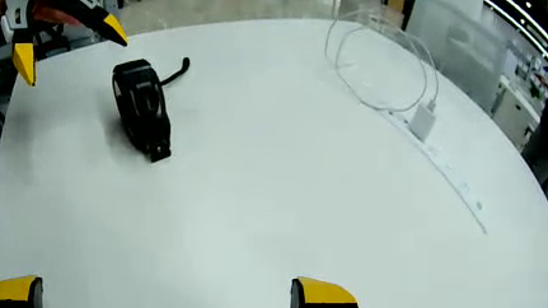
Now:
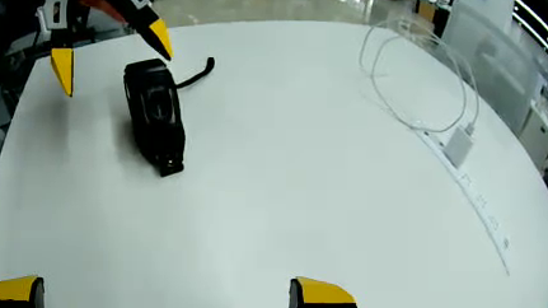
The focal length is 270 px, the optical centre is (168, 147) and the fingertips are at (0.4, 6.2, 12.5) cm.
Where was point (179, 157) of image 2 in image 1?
[167, 143]
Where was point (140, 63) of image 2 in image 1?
[127, 63]
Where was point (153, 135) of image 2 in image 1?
[142, 127]
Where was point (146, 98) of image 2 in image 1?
[136, 93]
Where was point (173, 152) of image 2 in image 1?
[161, 139]
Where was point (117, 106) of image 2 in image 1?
[104, 104]
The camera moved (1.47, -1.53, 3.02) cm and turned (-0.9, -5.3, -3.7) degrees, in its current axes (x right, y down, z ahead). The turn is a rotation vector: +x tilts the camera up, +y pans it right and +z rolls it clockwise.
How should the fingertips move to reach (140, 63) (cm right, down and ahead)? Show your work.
In image 1: (127, 63)
Lens distortion: too large to triangulate
Estimated depth ≈ 26.1 cm
Right of the camera ≈ -2.8 cm
Down from the camera ≈ -8.5 cm
Offset = (right, down, depth) - fingertips = (-2.8, -8.5, 26.1) - (0.4, 6.2, 12.5) = (-3.2, -14.7, 13.6) cm
If I closed now, would that point be between the fingertips? no
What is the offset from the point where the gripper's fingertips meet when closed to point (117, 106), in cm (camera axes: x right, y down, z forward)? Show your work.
In image 1: (104, 104)
Lens distortion: too large to triangulate
Estimated depth ≈ 34.9 cm
Right of the camera ≈ -6.7 cm
Down from the camera ≈ -5.5 cm
Offset = (right, down, depth) - fingertips = (-6.7, -5.5, 34.9) - (0.4, 6.2, 12.5) = (-7.1, -11.7, 22.4) cm
If I closed now, would that point be between the fingertips? no
